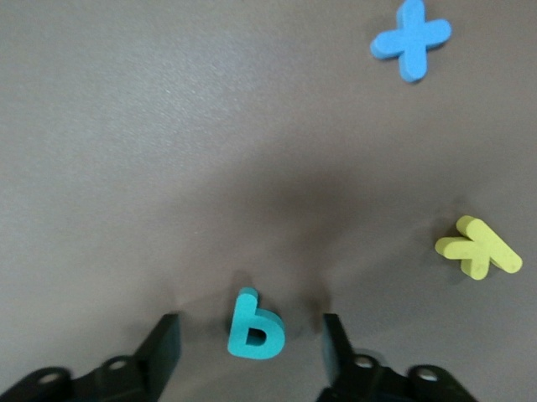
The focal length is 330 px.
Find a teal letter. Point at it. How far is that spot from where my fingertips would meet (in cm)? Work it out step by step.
Where the fingertips would meet: pixel (250, 327), depth ≈ 16.4 cm
Teal letter: pixel (258, 330), depth ≈ 15.5 cm
Forward = object depth - fingertip depth = 15.5 - 16.4 = -0.9 cm
Right of the fingertips ≈ 0.4 cm
Down from the fingertips ≈ -0.2 cm
Distance = √(forward² + right² + down²) = √((-0.9)² + 0.4² + (-0.2)²) = 1.0 cm
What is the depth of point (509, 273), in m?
0.153
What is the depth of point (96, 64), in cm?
13.4
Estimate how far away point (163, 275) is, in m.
0.150
